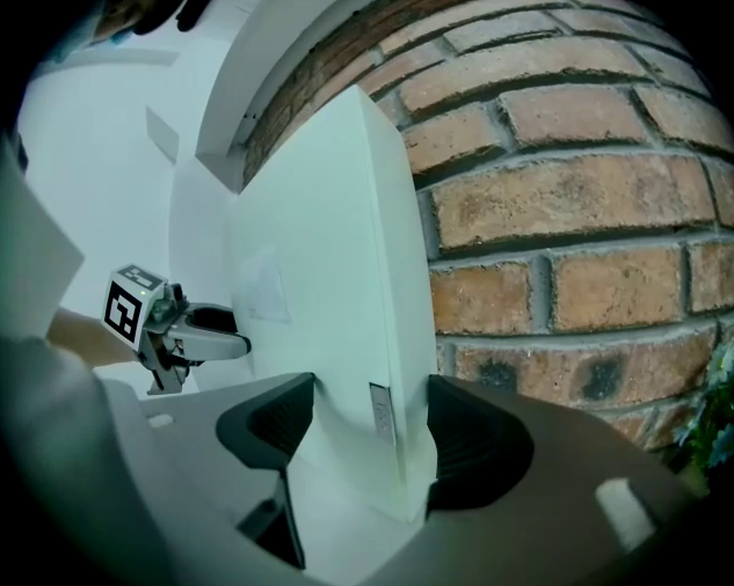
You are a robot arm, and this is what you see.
- How far away from the viewer does the box at column 333, row 262 sit? [meters] A rough figure will do.
- 0.08m
- What distance separates the point at column 407, row 152 from the camera? [meters] A rough figure will do.
- 0.11m
- What's the distance to the point at column 338, row 237 from the camera position? [meters] A rough figure will do.
- 0.07m
- depth from camera for the point at column 321, row 259
[meters] A rough figure will do.
- 0.08m
- Let me know the depth of the point at column 215, row 256. [meters] A rough figure will do.
- 0.36m
- depth from camera for the point at column 474, row 209
[meters] A rough figure will do.
- 0.09m
- Distance from the box at column 333, row 262 to the point at column 338, row 237? [meters] A rough figure will do.
- 0.01m
- What distance separates the point at column 215, row 271 from the camera? [meters] A rough figure will do.
- 0.36m
